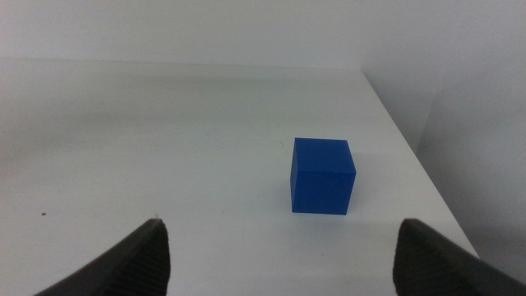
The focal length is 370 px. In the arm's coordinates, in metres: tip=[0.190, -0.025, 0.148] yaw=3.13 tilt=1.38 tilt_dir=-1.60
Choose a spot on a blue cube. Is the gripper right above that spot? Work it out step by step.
Blue cube: pixel (323, 174)
Where the gripper would land: below the picture
Gap right in the picture ≈ 0.049 m
Gap up in the picture ≈ 0.167 m
Picture right, in the arm's axes = (cos(yaw), sin(yaw)) = (cos(3.13), sin(3.13)) = (-1.000, 0.012)
Picture up, in the arm's axes = (-sin(yaw), cos(yaw)) = (-0.012, -1.000)
Move = gap right * picture right + gap up * picture up = 0.049 * (-1.000, 0.012) + 0.167 * (-0.012, -1.000) = (-0.051, -0.166) m
Goal = tip + move = (0.190, -0.025) + (-0.051, -0.166) = (0.139, -0.191) m
Length of the move = sqrt((-0.051)^2 + (-0.166)^2) = 0.174 m
Lined up (within 0.02 m)? 0.174 >= 0.02, so no
